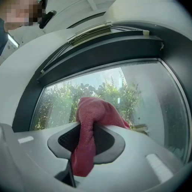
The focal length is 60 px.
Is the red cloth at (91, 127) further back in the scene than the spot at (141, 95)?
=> nope
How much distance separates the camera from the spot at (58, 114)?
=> around 24.2 centimeters
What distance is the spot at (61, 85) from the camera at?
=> around 30.6 centimeters
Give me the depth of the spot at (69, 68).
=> around 23.4 centimeters
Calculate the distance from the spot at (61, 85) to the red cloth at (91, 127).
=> around 31.7 centimeters
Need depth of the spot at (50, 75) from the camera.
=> around 26.6 centimeters
